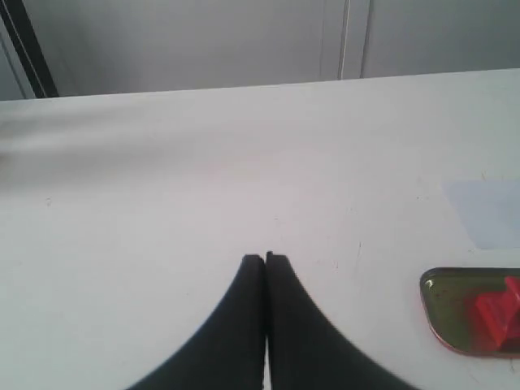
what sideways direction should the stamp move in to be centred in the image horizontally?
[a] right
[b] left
[b]
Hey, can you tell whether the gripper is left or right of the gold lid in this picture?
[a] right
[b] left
[b]
